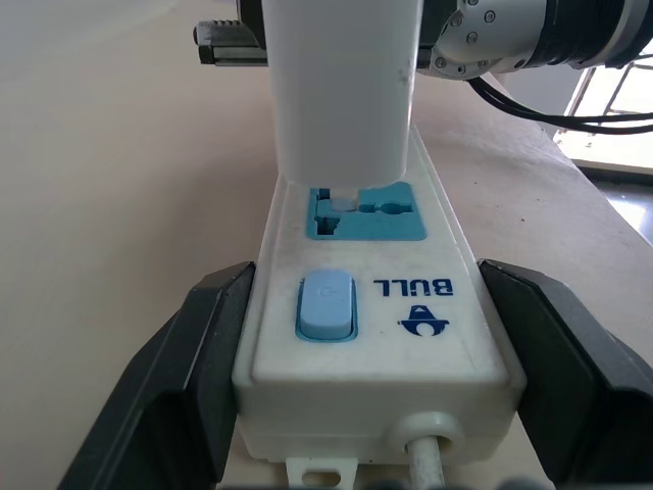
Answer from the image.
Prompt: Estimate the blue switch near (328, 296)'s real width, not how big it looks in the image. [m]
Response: 0.012m

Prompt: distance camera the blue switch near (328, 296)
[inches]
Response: 3.4in

